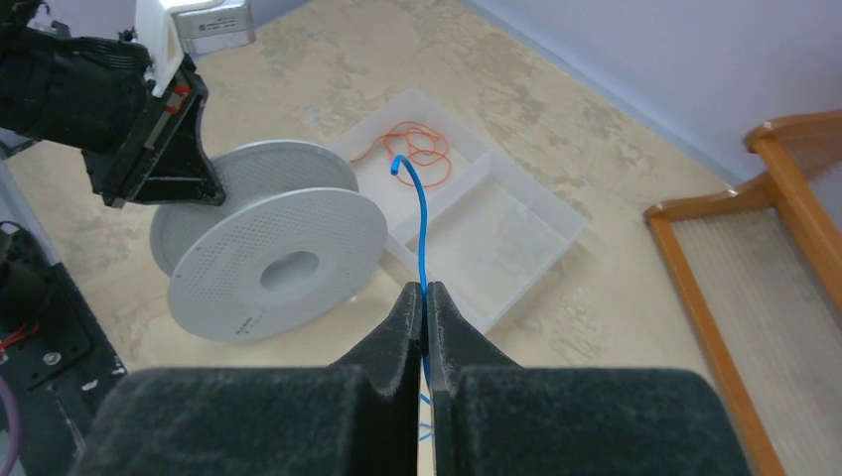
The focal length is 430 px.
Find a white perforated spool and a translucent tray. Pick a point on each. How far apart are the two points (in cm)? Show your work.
White perforated spool: at (270, 168), depth ~ 37.1 cm
Translucent tray: at (503, 230), depth ~ 53.7 cm
Difference in the image plane ~ 23.5 cm
Depth difference = 53.7 - 37.1 = 16.6 cm
Distance = sqrt(difference in the image plane**2 + depth difference**2) = sqrt(23.5**2 + 16.6**2) = 28.8 cm
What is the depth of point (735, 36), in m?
0.487
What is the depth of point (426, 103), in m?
0.574
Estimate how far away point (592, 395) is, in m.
0.033
